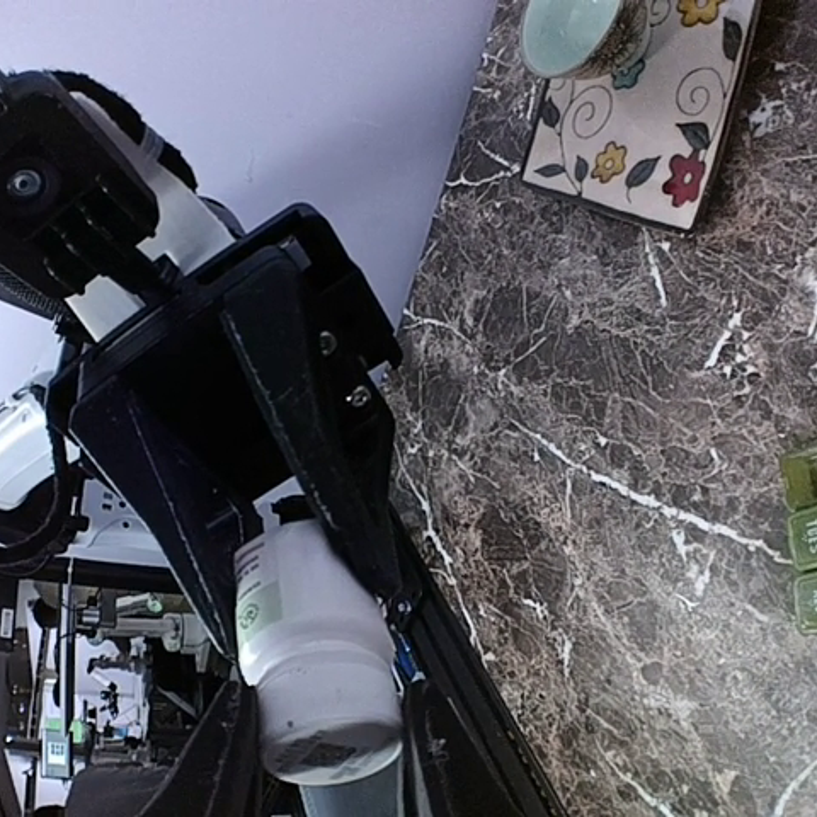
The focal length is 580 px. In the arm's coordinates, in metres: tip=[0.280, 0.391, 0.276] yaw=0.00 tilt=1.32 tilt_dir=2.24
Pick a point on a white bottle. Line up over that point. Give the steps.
White bottle: pixel (315, 645)
Going straight down, the gripper lands at: (330, 706)
Offset right in the picture ≈ 0.004 m
Offset up in the picture ≈ 0.010 m
Picture right, in the arm's axes = (cos(yaw), sin(yaw)) = (cos(0.00), sin(0.00)) = (1.000, 0.000)
Picture up, in the arm's axes = (-sin(yaw), cos(yaw)) = (0.000, 1.000)
Move = offset right × picture right + offset up × picture up = 0.004 × (1.000, 0.000) + 0.010 × (0.000, 1.000) = (0.004, 0.010) m
Goal = tip + move = (0.280, 0.391) + (0.004, 0.010) = (0.284, 0.401) m
Distance to move = √(0.004² + 0.010²) = 0.011 m
Lined up already (within 0.02 m)? 0.011 < 0.02, so yes
